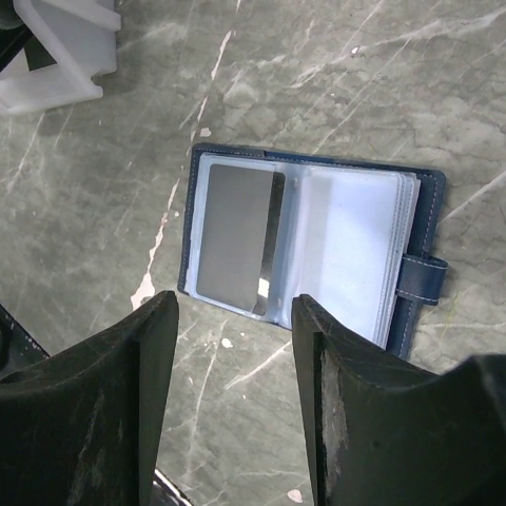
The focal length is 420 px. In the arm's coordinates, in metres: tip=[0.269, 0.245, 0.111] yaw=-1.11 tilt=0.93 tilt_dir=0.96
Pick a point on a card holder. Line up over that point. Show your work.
Card holder: pixel (234, 264)
Going straight down, the gripper lands at: (333, 268)
Error right in the picture ≈ -0.064 m
Error up in the picture ≈ -0.003 m
Picture right, in the arm's axes = (cos(yaw), sin(yaw)) = (cos(-1.11), sin(-1.11)) = (0.445, -0.896)
Picture up, in the arm's axes = (-sin(yaw), cos(yaw)) = (0.896, 0.445)
Move = error right × picture right + error up × picture up = -0.064 × (0.445, -0.896) + (-0.003) × (0.896, 0.445) = (-0.031, 0.056) m
Target = tip + move = (0.269, 0.245) + (-0.031, 0.056) = (0.238, 0.301) m
Length of the move = √((-0.031)² + 0.056²) = 0.064 m
Lined up to begin with (within 0.02 m)? 0.064 ≥ 0.02, so no
